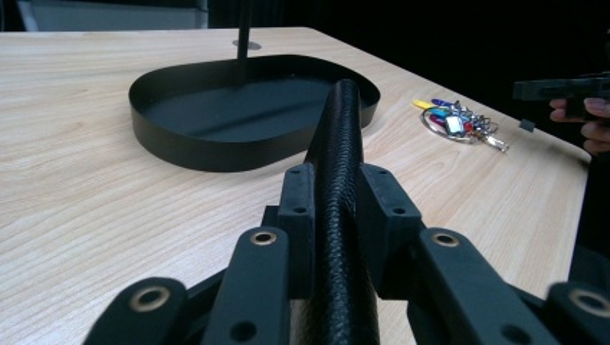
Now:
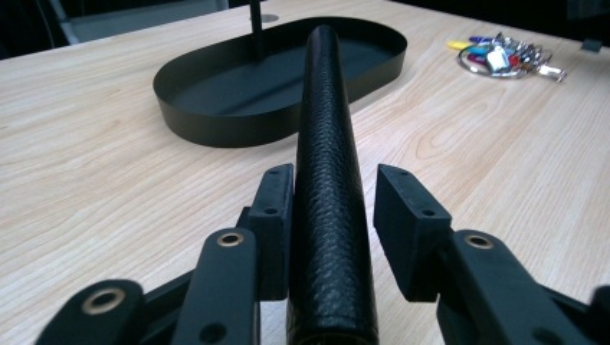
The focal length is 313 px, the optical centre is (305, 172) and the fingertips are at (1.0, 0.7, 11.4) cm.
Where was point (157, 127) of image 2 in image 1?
[125, 137]
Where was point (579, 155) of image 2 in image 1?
[515, 221]
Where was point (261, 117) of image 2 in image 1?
[236, 145]
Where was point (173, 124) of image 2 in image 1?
[143, 136]
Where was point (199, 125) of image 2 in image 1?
[171, 143]
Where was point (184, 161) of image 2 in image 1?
[151, 178]
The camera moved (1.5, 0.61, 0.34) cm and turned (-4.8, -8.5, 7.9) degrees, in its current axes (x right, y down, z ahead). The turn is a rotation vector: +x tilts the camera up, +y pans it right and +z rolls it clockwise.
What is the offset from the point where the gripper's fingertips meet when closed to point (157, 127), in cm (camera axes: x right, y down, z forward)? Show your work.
Same point in image 1: (125, 137)
Lens distortion: small
Without the rotation = (125, 137) rotated by (4.8, 8.5, -7.9) degrees = (176, 134)
Parallax in x = 176 - 157 = 19 px
Pixels from centre = 176 - 305 = -129 px
Depth = (focal length * move right - pixels from centre * move ahead) / parallax = (313 * 1.5 - (-129) * 0.34) / 19 = (469.5 - (-43.86)) / 19 = 513.36 / 19 = 27.0 cm
Right of the camera = (x - centre x) * depth / focal length = (157 - 305) * 27.0 / 313 = -12.8 cm
Down from the camera = (y - centre y) * depth / focal length = (127 - 172) * 27.0 / 313 = -3.9 cm
From the fingertips = (right, down, depth) - fingertips = (-12.8, -3.9, 27.0) - (1.0, 0.7, 11.4) = (-13.8, -4.6, 15.6) cm
If I closed now, would that point be between the fingertips? no
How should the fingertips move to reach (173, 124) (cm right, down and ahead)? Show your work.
Same point in image 1: (143, 136)
Lens distortion: small
Without the rotation = (143, 136) rotated by (4.8, 8.5, -7.9) degrees = (192, 131)
Parallax in x = 192 - 173 = 19 px
Pixels from centre = 192 - 305 = -113 px
Depth = (focal length * move right - pixels from centre * move ahead) / parallax = (313 * 1.5 - (-113) * 0.34) / 19 = (469.5 - (-38.42)) / 19 = 507.92 / 19 = 26.7 cm
Right of the camera = (x - centre x) * depth / focal length = (173 - 305) * 26.7 / 313 = -11.3 cm
Down from the camera = (y - centre y) * depth / focal length = (124 - 172) * 26.7 / 313 = -4.1 cm
From the fingertips = (right, down, depth) - fingertips = (-11.3, -4.1, 26.7) - (1.0, 0.7, 11.4) = (-12.3, -4.8, 15.3) cm
If I closed now, would that point be between the fingertips? no
